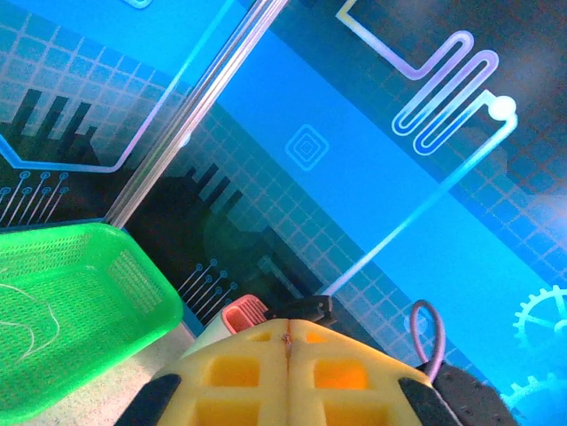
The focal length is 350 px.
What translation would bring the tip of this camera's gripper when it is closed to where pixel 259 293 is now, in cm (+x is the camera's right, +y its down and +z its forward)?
(-5.6, 14.7, 68.2)

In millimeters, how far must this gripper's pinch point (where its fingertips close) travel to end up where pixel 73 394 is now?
590

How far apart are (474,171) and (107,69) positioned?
652mm

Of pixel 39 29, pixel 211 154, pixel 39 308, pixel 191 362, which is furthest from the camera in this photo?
pixel 211 154

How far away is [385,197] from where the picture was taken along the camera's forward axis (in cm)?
65.8

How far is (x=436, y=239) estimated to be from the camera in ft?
2.073

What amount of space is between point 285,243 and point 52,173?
0.478m

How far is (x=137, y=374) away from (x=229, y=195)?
1.296ft

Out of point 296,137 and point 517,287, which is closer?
point 517,287

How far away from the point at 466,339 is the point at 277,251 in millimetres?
399

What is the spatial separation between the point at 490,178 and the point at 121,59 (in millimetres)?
662

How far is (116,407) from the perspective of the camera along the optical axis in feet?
1.806

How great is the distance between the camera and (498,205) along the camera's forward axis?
0.590m

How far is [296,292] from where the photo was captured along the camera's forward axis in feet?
2.438

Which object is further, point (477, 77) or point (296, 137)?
point (296, 137)

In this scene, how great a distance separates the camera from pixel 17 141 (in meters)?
0.554

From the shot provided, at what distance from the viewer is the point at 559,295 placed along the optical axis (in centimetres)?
57.0

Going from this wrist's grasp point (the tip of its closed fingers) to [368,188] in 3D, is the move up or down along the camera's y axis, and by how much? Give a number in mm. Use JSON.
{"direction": "up", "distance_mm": 81}

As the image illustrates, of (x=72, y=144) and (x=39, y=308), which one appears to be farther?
(x=72, y=144)

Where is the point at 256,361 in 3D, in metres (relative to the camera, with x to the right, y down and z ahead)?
(-0.006, 0.031, 0.071)

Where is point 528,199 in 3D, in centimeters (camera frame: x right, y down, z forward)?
(41.1, -2.2, 57.2)

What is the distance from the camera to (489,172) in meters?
0.590

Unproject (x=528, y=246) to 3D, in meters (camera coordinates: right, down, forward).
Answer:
(0.415, 0.057, 0.579)

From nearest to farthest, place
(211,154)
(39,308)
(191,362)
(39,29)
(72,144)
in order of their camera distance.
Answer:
1. (191,362)
2. (39,29)
3. (39,308)
4. (72,144)
5. (211,154)

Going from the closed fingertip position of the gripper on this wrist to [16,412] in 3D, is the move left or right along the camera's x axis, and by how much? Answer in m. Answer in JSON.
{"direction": "left", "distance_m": 0.301}

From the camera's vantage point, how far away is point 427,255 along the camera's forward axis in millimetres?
640

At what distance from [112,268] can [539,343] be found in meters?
0.818
